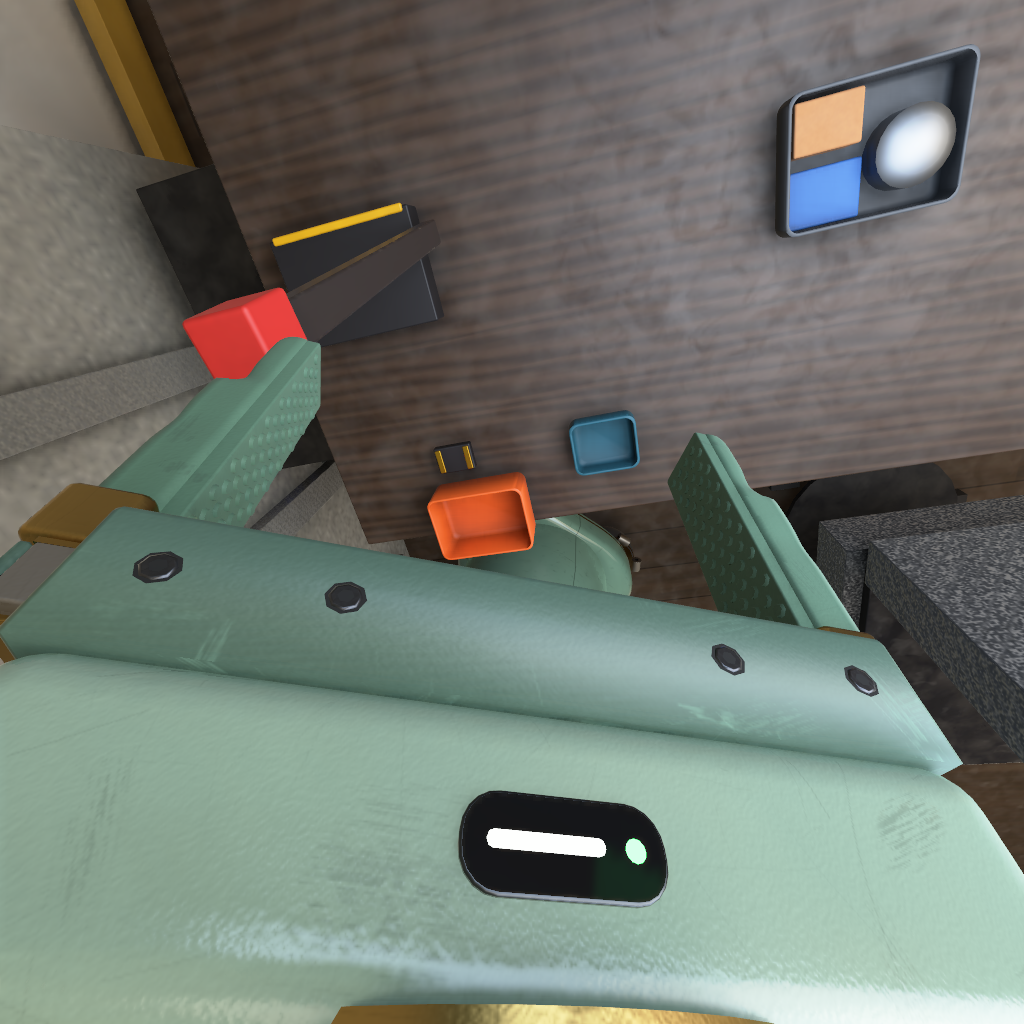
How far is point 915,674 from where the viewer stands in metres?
0.860

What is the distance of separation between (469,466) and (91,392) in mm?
467

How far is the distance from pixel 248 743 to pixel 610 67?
53.9 cm

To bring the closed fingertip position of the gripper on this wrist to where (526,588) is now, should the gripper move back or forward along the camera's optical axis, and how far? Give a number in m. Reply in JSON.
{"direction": "back", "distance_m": 0.083}

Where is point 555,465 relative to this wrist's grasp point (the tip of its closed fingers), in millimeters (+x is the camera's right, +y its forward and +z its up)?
(51, 425, 26)

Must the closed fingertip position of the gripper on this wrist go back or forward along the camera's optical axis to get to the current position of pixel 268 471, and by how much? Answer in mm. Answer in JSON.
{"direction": "back", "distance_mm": 38}

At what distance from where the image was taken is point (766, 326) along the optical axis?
0.484 meters

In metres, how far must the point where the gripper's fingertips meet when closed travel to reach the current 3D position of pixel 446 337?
0.407

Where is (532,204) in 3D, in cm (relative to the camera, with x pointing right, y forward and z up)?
(1.9, 45.7, 28.3)

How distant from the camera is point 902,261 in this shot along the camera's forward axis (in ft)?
1.471

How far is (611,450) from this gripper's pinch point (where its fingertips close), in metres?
0.423

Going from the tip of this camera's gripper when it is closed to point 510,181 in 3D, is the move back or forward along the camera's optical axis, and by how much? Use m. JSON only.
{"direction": "forward", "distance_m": 0.300}

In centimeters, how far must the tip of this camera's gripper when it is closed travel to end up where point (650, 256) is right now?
40.3

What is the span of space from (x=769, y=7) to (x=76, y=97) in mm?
1231

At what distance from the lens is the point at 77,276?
2.078ft

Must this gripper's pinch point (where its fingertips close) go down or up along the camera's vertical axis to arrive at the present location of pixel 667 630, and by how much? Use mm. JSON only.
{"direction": "down", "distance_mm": 44}

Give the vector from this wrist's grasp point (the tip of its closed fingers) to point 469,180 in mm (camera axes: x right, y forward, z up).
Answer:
(-38, 303, 274)

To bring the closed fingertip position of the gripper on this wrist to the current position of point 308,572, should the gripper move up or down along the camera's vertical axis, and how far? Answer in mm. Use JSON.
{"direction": "down", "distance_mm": 36}

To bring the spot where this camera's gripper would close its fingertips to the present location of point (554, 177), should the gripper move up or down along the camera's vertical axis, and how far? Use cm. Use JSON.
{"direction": "up", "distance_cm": 27.2}

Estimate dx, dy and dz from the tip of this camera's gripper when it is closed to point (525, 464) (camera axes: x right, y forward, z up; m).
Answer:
(0.016, 0.428, 0.027)
